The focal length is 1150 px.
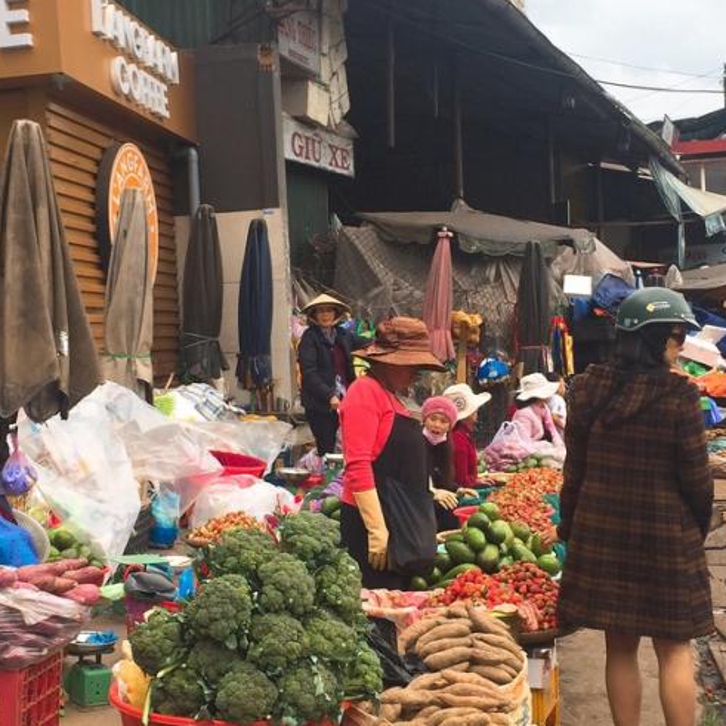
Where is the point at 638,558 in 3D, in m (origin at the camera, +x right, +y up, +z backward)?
(1.11, -0.78, -4.63)

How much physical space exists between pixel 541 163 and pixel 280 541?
20.5m

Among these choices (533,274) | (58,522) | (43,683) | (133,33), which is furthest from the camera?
(533,274)

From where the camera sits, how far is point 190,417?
10924mm

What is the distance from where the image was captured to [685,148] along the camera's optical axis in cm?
3915

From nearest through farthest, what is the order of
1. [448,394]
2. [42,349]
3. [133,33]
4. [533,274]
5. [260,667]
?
[260,667] → [42,349] → [448,394] → [133,33] → [533,274]

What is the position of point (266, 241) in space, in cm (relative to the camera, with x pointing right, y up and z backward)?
(-116, 146, -1393)

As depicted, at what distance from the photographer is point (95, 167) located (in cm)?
1196

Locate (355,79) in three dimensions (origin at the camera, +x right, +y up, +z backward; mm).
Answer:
(-132, 5126, -20773)

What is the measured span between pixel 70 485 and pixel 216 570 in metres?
4.79

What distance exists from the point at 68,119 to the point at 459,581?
7721 millimetres

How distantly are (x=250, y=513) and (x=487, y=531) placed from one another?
256cm

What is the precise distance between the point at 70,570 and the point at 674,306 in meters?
3.48

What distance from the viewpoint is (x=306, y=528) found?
370 cm

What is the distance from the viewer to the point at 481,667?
13.4 ft

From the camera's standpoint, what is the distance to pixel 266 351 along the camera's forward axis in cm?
1369

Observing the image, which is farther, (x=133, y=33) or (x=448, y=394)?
(x=133, y=33)

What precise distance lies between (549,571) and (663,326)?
2.08 m

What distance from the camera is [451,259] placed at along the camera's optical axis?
15850 mm

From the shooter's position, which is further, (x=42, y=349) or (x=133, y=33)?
(x=133, y=33)

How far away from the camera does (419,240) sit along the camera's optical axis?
615 inches

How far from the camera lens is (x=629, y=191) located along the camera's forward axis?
2780cm

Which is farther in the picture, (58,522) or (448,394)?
(448,394)
